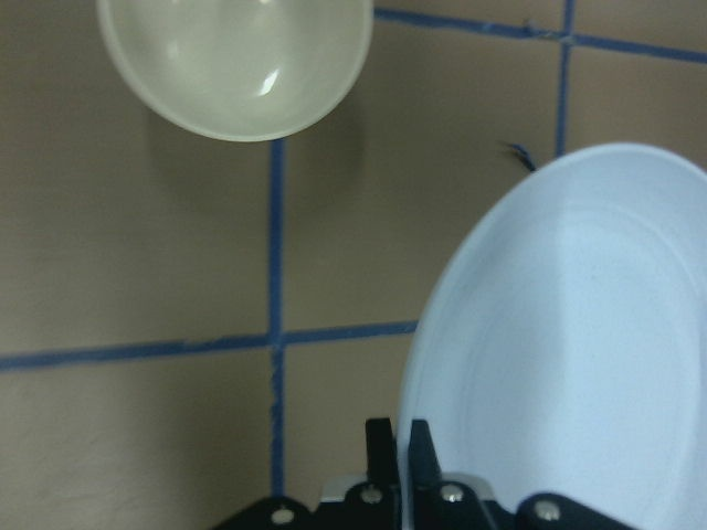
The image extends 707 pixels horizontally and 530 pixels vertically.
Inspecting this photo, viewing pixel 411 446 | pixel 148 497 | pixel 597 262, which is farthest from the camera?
pixel 148 497

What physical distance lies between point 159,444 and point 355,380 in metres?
0.148

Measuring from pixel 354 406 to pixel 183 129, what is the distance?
0.240m

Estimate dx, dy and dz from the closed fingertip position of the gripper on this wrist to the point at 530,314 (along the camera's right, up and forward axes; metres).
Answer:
(0.050, 0.041, 0.024)

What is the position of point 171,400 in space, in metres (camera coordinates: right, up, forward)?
(-0.129, -0.093, 0.359)

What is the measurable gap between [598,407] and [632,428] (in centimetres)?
1.9

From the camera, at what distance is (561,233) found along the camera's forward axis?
180 millimetres

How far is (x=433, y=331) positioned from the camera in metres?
0.163

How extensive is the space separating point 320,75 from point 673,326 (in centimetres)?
24.3

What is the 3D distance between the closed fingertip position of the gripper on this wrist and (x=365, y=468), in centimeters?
27.0

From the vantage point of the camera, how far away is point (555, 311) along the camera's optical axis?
18.6 cm

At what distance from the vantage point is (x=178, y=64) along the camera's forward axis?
0.331 m

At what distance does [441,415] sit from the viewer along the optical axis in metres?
0.173

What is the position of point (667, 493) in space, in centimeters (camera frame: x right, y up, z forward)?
(12.7, -9.2, 20.7)

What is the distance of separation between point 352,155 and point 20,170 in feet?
0.719

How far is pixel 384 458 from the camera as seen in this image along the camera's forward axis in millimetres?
132

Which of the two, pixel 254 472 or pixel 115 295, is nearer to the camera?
pixel 115 295

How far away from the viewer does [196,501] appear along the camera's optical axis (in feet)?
1.211

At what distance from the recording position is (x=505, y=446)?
7.35 inches

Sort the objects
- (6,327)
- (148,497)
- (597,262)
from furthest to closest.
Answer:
(148,497) > (6,327) > (597,262)

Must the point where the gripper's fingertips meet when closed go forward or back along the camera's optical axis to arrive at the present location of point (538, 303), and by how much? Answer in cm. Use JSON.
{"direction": "forward", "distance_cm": 2.4}

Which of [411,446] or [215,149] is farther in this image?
[215,149]

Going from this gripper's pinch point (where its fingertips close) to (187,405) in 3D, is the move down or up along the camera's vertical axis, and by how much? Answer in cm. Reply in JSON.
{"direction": "down", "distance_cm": 4.1}

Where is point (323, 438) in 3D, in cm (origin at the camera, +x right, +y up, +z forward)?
(-2.6, -13.3, 39.6)

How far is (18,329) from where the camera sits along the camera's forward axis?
325 mm

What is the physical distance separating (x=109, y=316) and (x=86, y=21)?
190 millimetres

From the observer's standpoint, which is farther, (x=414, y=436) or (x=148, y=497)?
(x=148, y=497)
